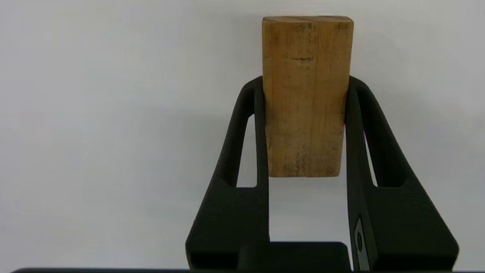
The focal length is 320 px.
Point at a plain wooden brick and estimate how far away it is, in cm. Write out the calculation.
Location: (307, 70)
Edges: (263, 96), (346, 96)
Size in the image = 346 - 263 = 83 px
True size ≈ 3.3 cm
Distance from the camera = focal length · true size / size in the image = 320 · 3.3 / 83 = 12.7 cm
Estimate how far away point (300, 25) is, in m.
0.114
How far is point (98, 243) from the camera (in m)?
0.202
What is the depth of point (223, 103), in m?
0.181
